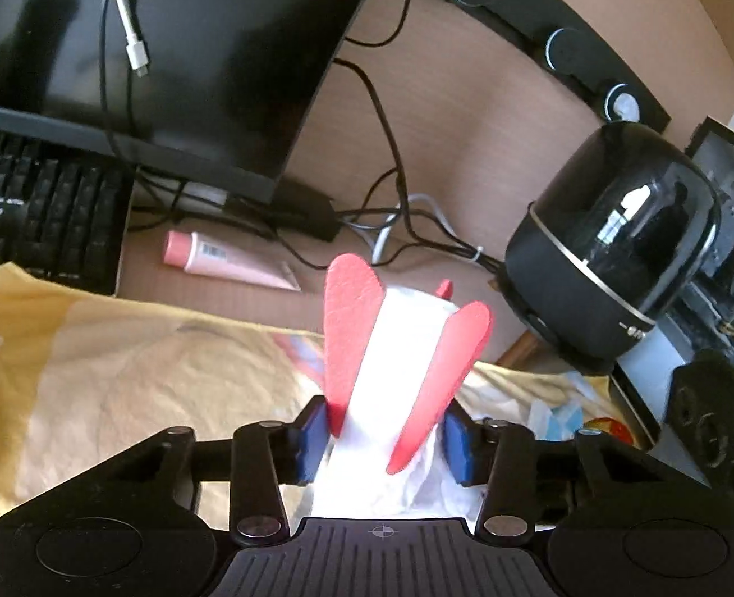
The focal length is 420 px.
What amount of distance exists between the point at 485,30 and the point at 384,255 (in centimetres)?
29.0

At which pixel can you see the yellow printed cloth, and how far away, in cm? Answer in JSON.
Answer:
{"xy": [101, 370], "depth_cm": 21.5}

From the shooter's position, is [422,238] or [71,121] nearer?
[71,121]

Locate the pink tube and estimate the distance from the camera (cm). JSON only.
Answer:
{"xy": [224, 264], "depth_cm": 32.1}

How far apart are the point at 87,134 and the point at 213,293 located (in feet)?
0.515

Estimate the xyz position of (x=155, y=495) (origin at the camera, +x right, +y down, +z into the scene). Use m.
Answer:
(-0.038, 0.035, 0.062)

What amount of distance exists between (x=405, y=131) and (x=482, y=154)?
10.9 cm

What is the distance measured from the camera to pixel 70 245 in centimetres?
23.3

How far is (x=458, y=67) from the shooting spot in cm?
40.7

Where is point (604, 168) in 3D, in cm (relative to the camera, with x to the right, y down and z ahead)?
(23.8, -13.2, 35.9)

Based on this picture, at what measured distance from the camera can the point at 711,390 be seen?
0.122 metres

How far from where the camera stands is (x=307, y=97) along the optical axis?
0.836 ft

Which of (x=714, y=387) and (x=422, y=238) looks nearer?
(x=714, y=387)

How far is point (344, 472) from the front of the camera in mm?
137

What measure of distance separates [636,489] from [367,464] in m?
0.092

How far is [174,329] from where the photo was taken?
26.9cm

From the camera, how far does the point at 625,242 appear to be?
0.348 metres

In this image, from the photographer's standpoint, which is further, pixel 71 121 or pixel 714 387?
pixel 71 121

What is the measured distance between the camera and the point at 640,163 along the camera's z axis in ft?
1.094
